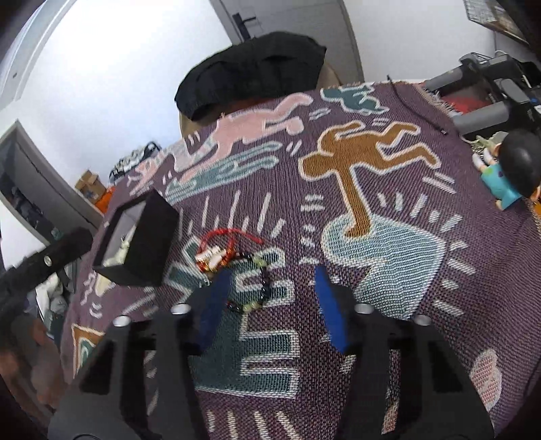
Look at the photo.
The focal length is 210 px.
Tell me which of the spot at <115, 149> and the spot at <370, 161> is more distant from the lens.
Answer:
the spot at <115, 149>
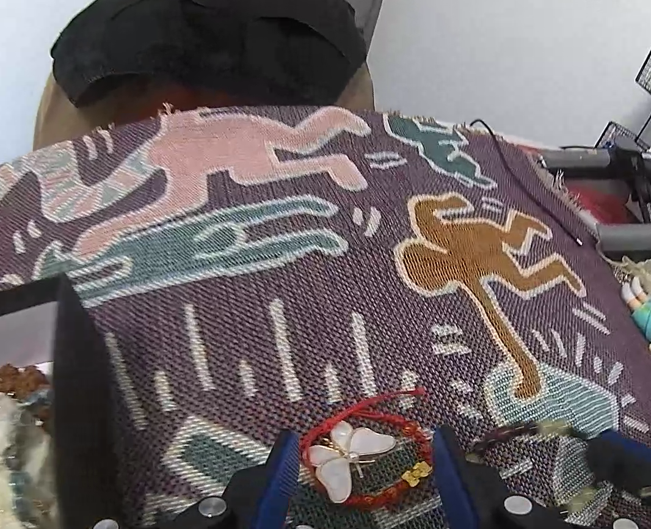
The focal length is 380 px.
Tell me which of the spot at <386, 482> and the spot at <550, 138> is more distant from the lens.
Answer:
the spot at <550, 138>
